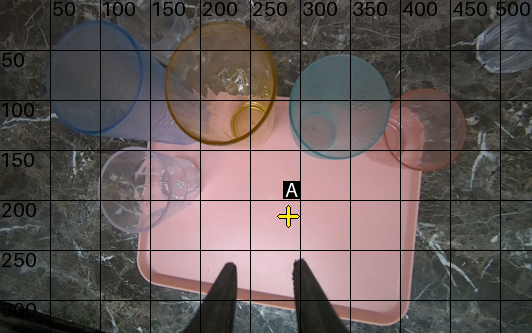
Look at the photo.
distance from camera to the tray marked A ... 265 mm.
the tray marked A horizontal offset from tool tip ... Right 34 mm.
